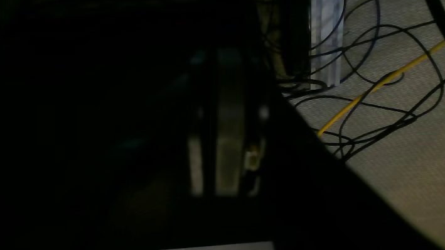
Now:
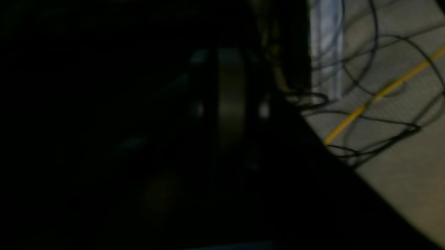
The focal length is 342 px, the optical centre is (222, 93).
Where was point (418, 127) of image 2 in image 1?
[414, 117]
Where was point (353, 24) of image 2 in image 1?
[355, 10]
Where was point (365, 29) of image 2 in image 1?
[367, 16]
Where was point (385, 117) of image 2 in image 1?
[383, 103]
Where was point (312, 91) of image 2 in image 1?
[311, 77]
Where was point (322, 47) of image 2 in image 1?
[322, 35]
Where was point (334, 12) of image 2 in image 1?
[335, 0]
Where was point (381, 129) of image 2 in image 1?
[379, 116]
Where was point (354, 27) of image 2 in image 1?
[356, 13]
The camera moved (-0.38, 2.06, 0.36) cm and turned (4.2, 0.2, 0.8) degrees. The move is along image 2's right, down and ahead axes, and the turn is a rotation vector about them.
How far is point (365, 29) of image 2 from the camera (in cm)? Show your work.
Match in image 1: (367, 16)
Lens distortion: small
Without the rotation = (367, 16) rotated by (-4.2, -0.2, -0.8) degrees = (363, 40)
Shift in y = 40 - 29 = 11 px
Pixels from centre = 40 - 93 = -53 px
Depth = (focal length * move down - pixels from centre * move ahead) / shift = (342 * 2.06 - (-53) * 0.36) / 11 = (704.52 - (-19.08)) / 11 = 723.6 / 11 = 65.8 cm
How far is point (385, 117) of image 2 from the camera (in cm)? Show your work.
Match in image 1: (383, 103)
Lens distortion: small
Without the rotation = (383, 103) rotated by (-4.2, -0.2, -0.8) degrees = (383, 126)
Shift in y = 126 - 117 = 9 px, too small to triangulate
Depth by eye: about 76.4 cm
